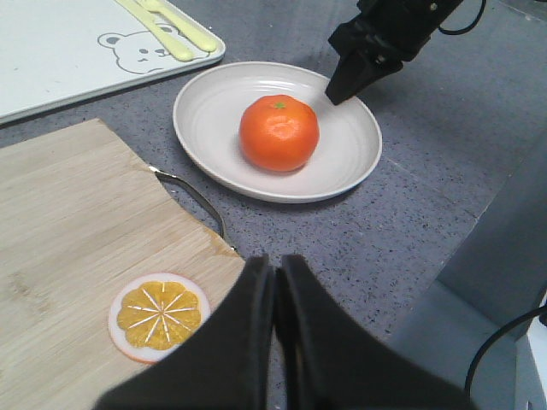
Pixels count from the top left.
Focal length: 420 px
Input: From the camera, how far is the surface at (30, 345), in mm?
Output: 229 millimeters.
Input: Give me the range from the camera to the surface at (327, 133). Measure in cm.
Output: 44.5 centimeters.
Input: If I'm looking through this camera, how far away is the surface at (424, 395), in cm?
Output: 5.8 centimeters.
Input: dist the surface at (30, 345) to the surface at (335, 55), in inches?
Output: 19.3 inches.
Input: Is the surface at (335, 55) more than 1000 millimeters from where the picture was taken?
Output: Nope.
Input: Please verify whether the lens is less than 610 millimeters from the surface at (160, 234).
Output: Yep.
